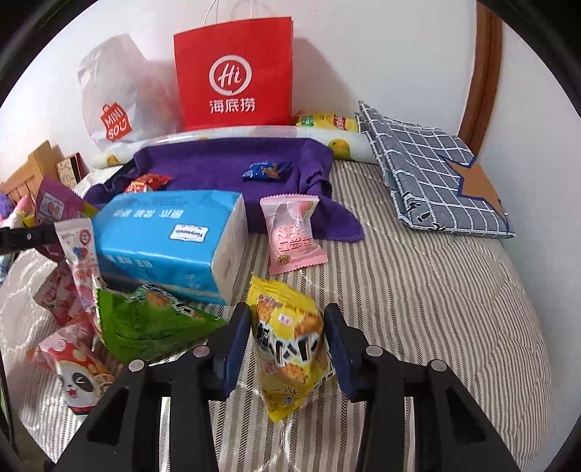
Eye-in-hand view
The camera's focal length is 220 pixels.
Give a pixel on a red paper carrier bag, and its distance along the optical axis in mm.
<234, 72>, 301 millimeters
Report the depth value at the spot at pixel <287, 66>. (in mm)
288
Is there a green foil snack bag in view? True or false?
True.
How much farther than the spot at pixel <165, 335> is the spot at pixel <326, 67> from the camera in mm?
242
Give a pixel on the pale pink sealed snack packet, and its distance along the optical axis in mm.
<293, 232>, 194 millimeters
